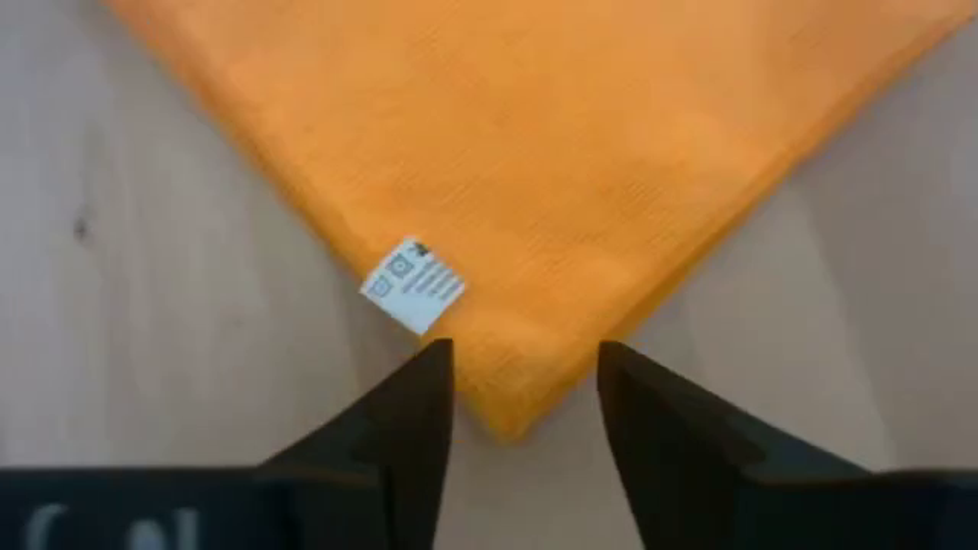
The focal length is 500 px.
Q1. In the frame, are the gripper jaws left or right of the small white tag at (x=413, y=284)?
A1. right

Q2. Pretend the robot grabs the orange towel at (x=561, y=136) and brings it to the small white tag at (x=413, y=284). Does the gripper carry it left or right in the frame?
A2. left

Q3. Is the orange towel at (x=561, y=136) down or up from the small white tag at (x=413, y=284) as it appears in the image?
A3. up

